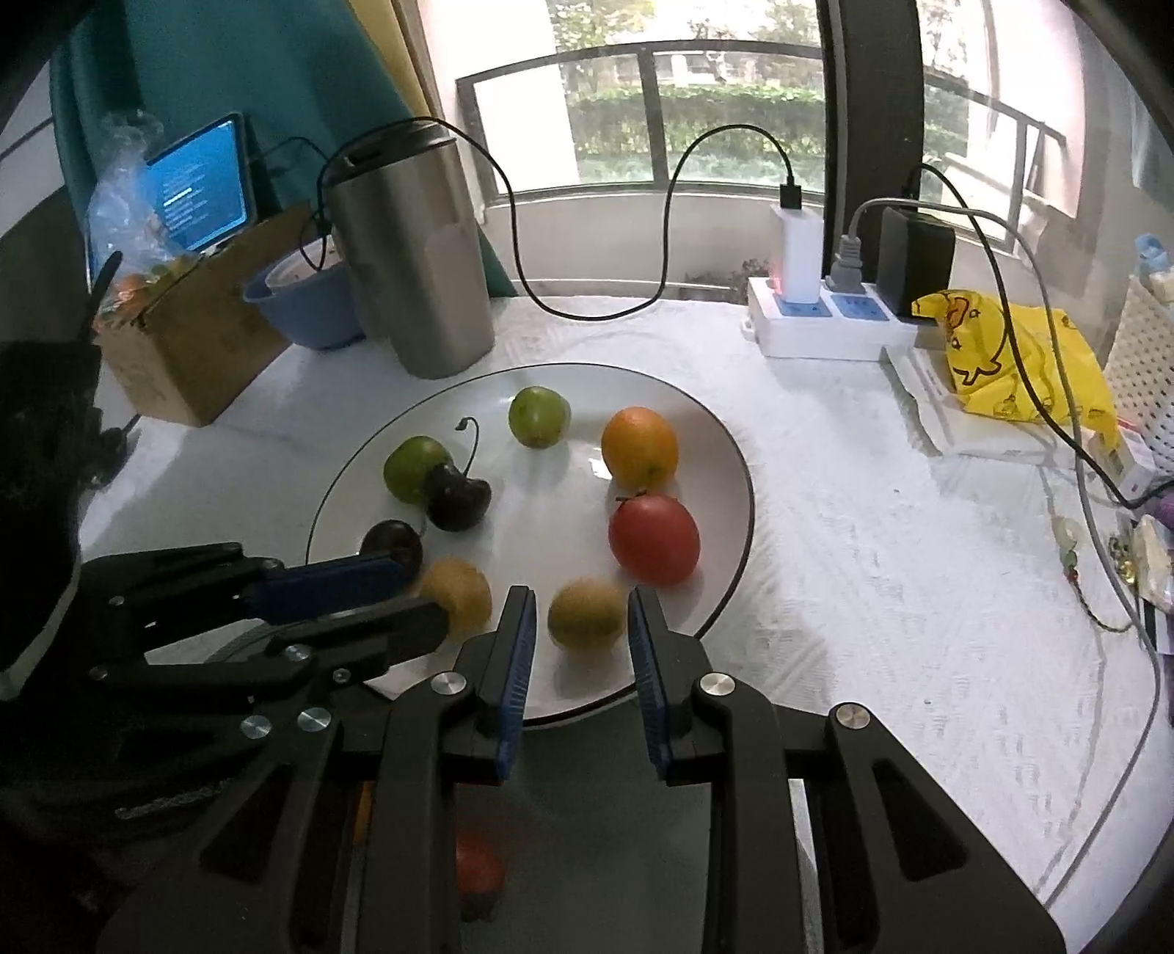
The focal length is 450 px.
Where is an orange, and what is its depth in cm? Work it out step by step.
Pixel: (637, 445)
Edge pixels: (601, 448), (677, 448)
Apparent size = 677 - 601 = 76 px
True size: about 3.1 cm
Depth = focal length * true size / apparent size = 450 * 3.1 / 76 = 18.4 cm
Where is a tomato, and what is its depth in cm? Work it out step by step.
Pixel: (654, 538)
Edge pixels: (609, 540), (699, 540)
Apparent size = 699 - 609 = 90 px
True size: about 3.0 cm
Depth = focal length * true size / apparent size = 450 * 3.0 / 90 = 15.0 cm
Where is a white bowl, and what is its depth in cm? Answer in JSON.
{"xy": [540, 534], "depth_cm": 18.5}
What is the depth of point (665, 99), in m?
1.235
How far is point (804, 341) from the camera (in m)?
0.241
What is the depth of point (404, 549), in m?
0.163
